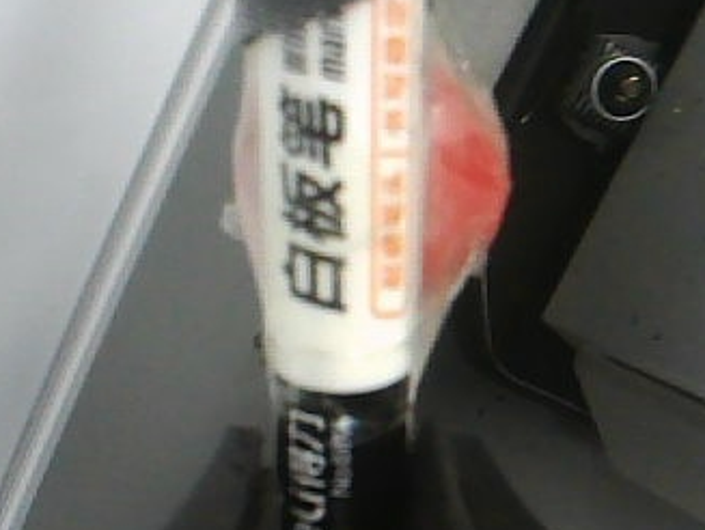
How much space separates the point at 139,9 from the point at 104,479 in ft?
2.73

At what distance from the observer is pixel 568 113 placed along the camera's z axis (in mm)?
901

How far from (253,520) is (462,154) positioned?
0.04 metres

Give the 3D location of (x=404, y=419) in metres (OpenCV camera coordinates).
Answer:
(0.006, 0.017, 0.115)

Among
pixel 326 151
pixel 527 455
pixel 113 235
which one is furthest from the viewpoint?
pixel 527 455

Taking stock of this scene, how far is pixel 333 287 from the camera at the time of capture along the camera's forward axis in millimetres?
105

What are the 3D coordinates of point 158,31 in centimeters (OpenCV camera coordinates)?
(-5.9, -7.1, 32.0)

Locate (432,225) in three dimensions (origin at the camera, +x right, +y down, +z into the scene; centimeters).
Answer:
(0.8, -0.4, 11.1)

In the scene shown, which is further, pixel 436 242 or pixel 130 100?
pixel 130 100

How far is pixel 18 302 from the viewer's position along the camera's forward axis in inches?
12.67

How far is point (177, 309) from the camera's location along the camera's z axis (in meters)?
1.04

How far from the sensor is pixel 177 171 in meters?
0.35

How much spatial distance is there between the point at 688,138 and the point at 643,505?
1.486 feet

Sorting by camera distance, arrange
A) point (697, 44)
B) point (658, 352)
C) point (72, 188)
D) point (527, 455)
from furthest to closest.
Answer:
point (527, 455) > point (697, 44) > point (658, 352) > point (72, 188)

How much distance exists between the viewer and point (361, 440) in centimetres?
11.2

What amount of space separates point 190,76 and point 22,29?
0.227 ft

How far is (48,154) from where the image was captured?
30.5 centimetres

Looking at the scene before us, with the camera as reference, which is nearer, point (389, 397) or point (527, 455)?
point (389, 397)

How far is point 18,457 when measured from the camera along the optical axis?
0.35 meters

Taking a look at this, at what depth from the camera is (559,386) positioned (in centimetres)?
96.0

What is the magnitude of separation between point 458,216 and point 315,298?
20mm

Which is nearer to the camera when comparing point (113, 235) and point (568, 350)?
point (113, 235)

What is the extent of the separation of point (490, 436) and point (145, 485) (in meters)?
0.35
